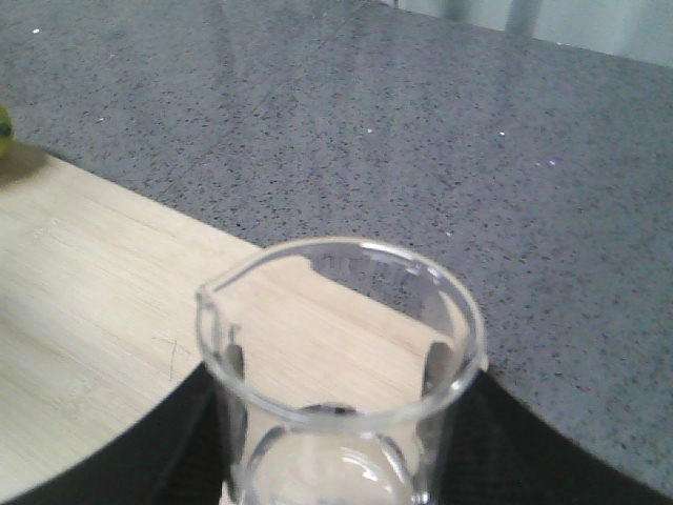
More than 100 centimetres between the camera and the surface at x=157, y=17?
No
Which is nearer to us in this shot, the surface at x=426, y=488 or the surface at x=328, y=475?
surface at x=328, y=475
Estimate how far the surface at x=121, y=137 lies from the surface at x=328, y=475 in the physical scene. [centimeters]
34.1
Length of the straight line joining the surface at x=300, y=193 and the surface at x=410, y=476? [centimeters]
25.7
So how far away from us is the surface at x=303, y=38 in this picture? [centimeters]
46.9
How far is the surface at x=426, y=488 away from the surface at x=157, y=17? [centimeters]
50.6
